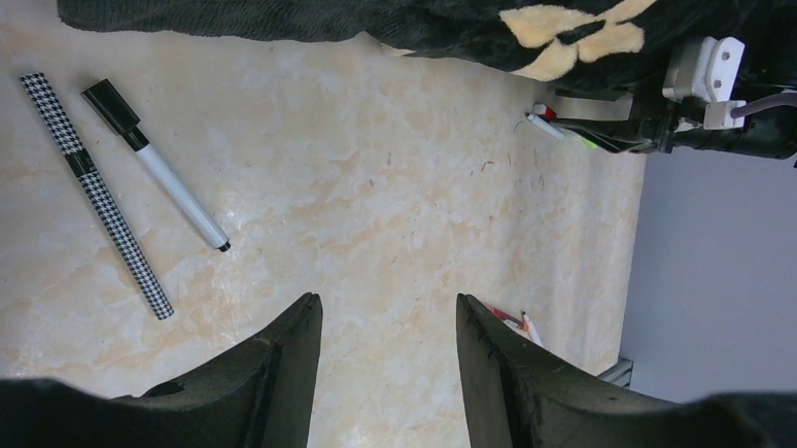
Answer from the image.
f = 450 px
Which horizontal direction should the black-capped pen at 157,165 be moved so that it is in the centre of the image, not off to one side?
right
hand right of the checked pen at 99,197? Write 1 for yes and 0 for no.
1
